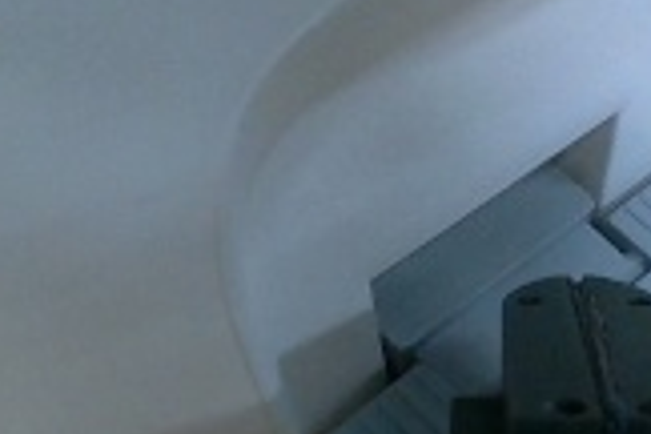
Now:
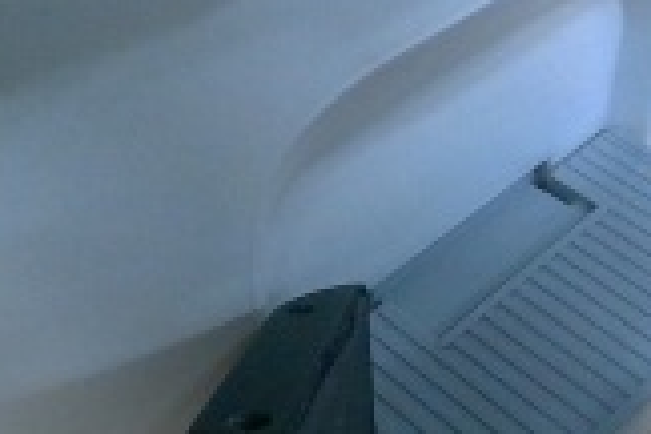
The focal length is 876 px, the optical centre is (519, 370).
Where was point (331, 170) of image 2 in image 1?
[316, 131]
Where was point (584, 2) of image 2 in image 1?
out of view
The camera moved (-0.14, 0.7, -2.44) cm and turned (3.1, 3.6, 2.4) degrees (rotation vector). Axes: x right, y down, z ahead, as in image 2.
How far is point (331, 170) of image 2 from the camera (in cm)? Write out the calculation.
Match in image 1: (316, 131)
Lens distortion: small
Without the rotation = (316, 131) rotated by (-3.1, -3.6, -2.4) degrees = (251, 187)
Shift in x = 251 - 331 = -80 px
Pixels from centre = 251 - 519 = -268 px
Depth = (focal length * move right - pixels from centre * move ahead) / shift = (876 * (-0.14) - (-268) * (-2.44)) / (-80) = (-122.64 - 653.92) / (-80) = -776.56 / (-80) = 9.7 cm
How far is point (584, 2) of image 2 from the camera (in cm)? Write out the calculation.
Match in image 1: out of view, so can't triangulate
Depth by eye ≈ 11.7 cm
